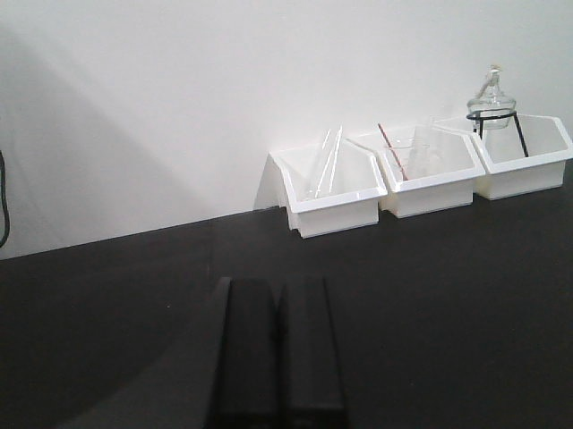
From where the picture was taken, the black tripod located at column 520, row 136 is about 79.9 cm away.
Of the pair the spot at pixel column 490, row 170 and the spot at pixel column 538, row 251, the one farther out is the spot at pixel column 490, row 170.
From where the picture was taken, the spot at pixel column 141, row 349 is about 48.9 cm away.
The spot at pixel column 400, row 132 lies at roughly 91.2 cm from the camera.
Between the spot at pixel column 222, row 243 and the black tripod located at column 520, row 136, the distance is 56.1 cm.
